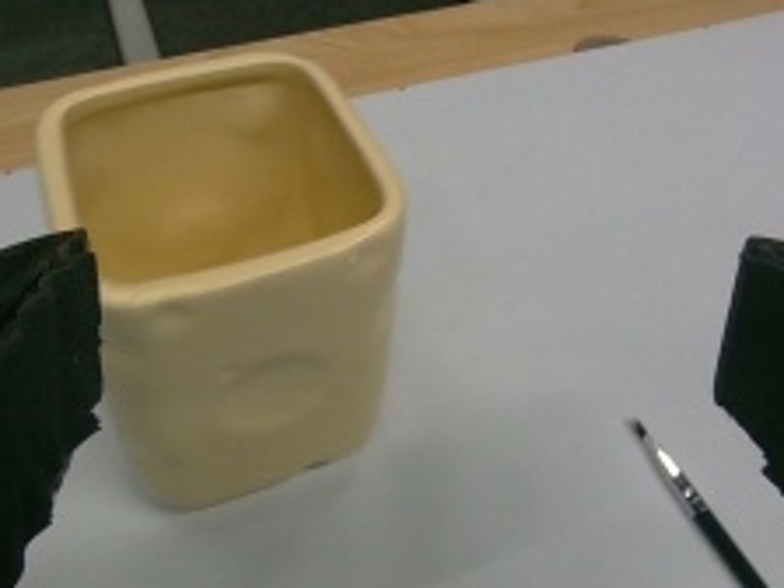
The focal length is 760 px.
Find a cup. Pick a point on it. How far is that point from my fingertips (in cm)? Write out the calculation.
Where the fingertips would meet: at (404, 299), depth ~ 11.4 cm
Cup: at (229, 302), depth ~ 16.8 cm
Forward = object depth - fingertip depth = 16.8 - 11.4 = 5.4 cm
Right of the fingertips ~ -3.4 cm
Down from the fingertips ~ 0.4 cm
Total distance = sqrt(forward**2 + right**2 + down**2) = sqrt(5.4**2 + (-3.4)**2 + 0.4**2) = 6.4 cm
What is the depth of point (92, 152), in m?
0.218
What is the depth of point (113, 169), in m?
0.228
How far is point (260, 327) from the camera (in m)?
0.178
